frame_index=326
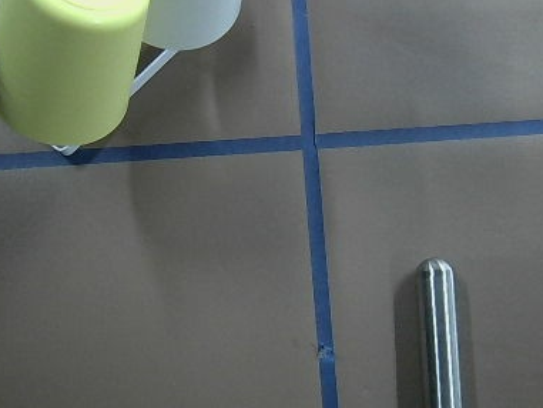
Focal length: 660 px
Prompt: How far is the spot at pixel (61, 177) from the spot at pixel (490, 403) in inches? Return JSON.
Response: {"value_in": 11.9}

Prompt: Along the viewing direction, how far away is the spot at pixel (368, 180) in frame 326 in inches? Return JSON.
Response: {"value_in": 16.8}

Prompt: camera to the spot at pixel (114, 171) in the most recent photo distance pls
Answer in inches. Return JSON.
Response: {"value_in": 16.5}

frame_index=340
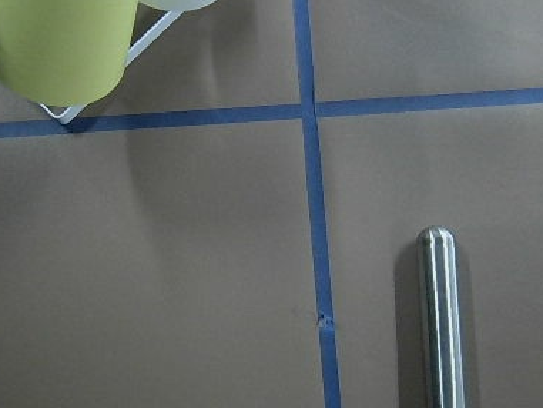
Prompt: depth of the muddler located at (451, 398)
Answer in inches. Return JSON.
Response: {"value_in": 15.5}

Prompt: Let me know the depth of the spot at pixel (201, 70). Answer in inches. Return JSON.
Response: {"value_in": 16.8}

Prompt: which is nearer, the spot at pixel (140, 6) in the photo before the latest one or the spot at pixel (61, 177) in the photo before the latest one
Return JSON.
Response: {"value": "spot at pixel (140, 6) in the photo before the latest one"}

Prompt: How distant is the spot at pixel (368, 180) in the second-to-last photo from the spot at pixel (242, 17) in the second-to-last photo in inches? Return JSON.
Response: {"value_in": 5.2}

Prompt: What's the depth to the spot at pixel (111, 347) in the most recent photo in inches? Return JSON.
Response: {"value_in": 15.6}

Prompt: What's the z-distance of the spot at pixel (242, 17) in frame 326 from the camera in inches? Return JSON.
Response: {"value_in": 17.3}

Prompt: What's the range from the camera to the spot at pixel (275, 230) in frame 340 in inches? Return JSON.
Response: {"value_in": 16.3}

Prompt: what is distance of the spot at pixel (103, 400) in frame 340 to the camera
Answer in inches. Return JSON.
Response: {"value_in": 15.4}

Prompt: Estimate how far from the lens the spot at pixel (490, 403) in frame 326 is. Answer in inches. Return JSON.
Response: {"value_in": 16.1}

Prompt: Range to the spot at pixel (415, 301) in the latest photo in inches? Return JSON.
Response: {"value_in": 16.2}

